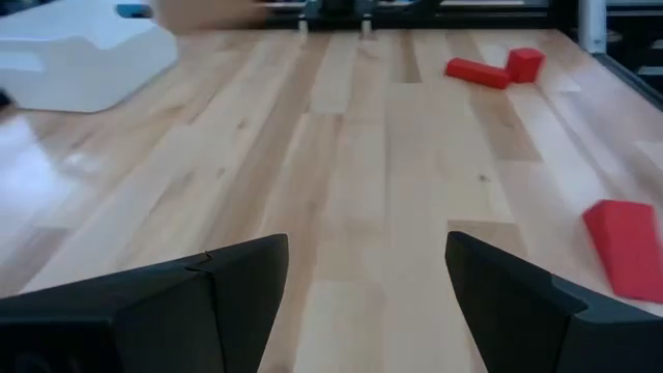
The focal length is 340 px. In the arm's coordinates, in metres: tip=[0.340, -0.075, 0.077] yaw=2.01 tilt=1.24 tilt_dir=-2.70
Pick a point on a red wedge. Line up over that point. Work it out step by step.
Red wedge: at (625, 247)
Spot straight below the gripper: (356, 366)
Offset right in the image ~ 0.162 m
Offset up in the image ~ 0.060 m
Image right, in the arm's axes = (cos(yaw), sin(yaw)) = (cos(2.01), sin(2.01)) = (-0.425, 0.905)
Image up, in the arm's axes = (-sin(yaw), cos(yaw)) = (-0.905, -0.425)
Move = offset right * image right + offset up * image up = 0.162 * (-0.425, 0.905) + 0.060 * (-0.905, -0.425) = (-0.123, 0.121) m
Target = tip + move = (0.340, -0.075) + (-0.123, 0.121) = (0.217, 0.046) m
Length of the move = sqrt((-0.123)**2 + 0.121**2) = 0.173 m
Lined up already (within 0.02 m)? 0.173 >= 0.02, so no
